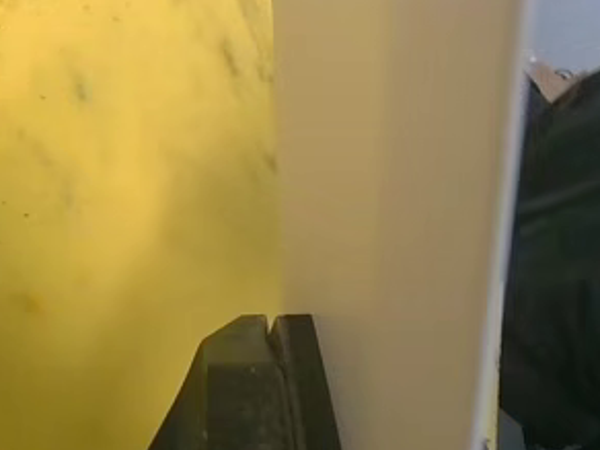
> depth of the spot at (167, 157)
Measure in millimeters.
191 mm
> For this image, determine the depth of the spot at (42, 261). Measure in millimeters.
145 mm
> The spot at (70, 282) closer than the spot at (95, 116)? Write 1 for yes and 0 for no.
1
> How much more depth does the spot at (62, 17) have than the spot at (7, 85), in millimeters?
26 mm
